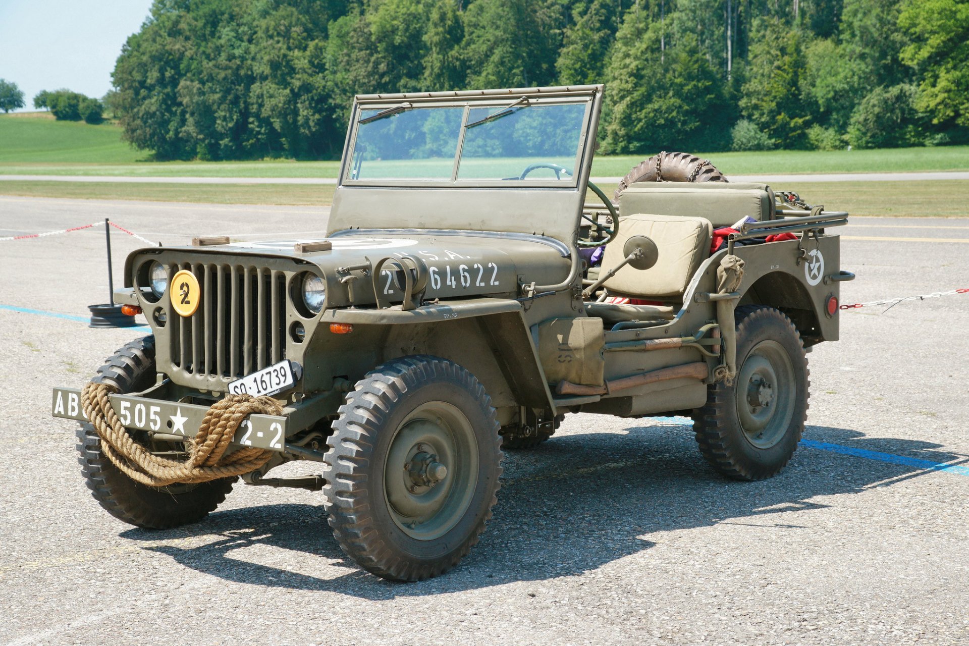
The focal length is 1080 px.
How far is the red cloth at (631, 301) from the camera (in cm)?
628.3
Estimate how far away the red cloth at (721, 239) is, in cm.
624.2
